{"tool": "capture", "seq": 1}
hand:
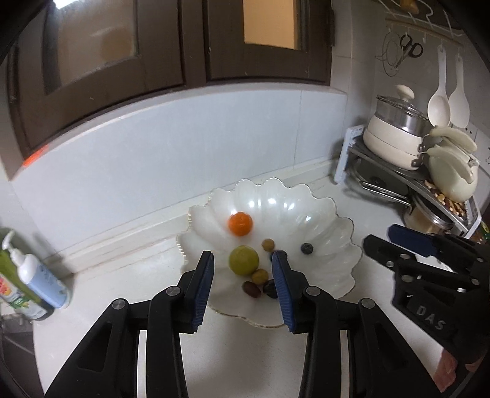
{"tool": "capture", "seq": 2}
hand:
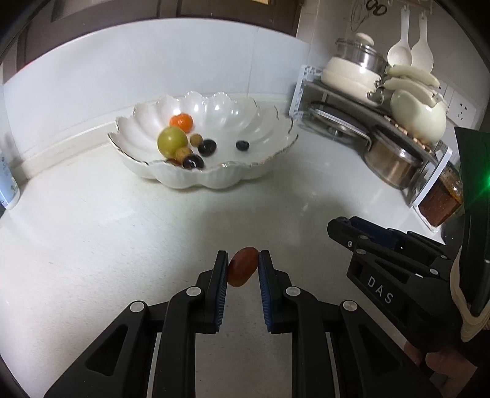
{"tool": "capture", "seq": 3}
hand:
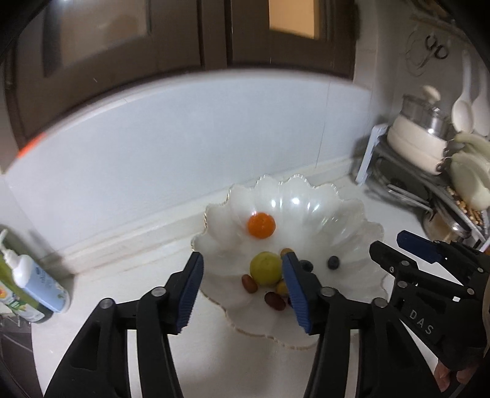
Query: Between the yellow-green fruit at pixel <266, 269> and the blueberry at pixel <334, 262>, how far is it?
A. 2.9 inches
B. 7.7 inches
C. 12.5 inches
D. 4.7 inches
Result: D. 4.7 inches
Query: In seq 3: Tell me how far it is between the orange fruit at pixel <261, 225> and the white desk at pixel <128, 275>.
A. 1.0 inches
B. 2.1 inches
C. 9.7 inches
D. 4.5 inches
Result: C. 9.7 inches
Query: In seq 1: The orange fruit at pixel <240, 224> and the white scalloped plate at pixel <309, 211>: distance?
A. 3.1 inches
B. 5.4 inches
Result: B. 5.4 inches
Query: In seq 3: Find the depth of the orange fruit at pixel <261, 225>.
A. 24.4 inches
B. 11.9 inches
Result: B. 11.9 inches
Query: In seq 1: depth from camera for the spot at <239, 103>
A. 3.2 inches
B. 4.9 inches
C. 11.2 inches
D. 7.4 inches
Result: C. 11.2 inches
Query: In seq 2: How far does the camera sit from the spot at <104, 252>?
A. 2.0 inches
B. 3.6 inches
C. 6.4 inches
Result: C. 6.4 inches
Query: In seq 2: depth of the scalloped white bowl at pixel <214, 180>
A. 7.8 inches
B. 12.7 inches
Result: A. 7.8 inches
